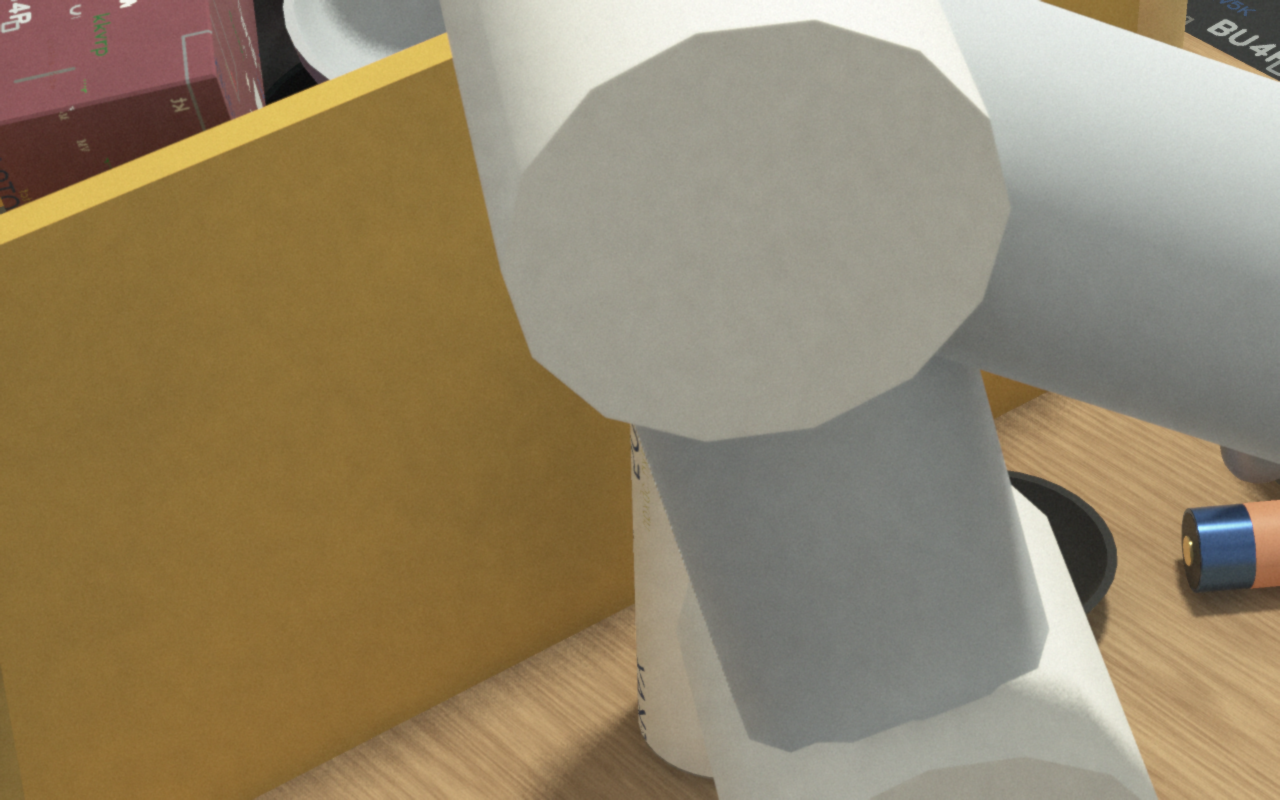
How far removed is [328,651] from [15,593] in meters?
0.12

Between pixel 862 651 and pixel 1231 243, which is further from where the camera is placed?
pixel 862 651

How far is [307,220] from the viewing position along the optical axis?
908 millimetres

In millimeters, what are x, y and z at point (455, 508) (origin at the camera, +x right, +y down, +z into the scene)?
(-52, 31, 1000)

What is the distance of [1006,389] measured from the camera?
113.3 cm

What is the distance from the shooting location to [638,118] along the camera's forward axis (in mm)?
636

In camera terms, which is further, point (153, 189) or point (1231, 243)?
point (153, 189)

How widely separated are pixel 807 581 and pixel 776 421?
0.06m

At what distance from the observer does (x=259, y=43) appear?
41.85 inches

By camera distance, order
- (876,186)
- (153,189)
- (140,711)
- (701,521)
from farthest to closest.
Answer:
(140,711) > (153,189) > (701,521) > (876,186)

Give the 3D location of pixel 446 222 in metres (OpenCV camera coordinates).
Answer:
(-0.052, -0.047, 0.939)

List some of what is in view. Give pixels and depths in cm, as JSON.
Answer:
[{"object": "battery", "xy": [1232, 546], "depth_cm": 105.4}]

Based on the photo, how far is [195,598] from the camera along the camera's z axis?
95.3 cm

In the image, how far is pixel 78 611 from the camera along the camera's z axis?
929 mm

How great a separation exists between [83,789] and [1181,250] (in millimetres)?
408

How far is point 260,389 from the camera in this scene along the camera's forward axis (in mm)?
928

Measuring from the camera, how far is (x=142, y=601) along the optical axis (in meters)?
0.94

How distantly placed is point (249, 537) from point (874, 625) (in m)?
0.26
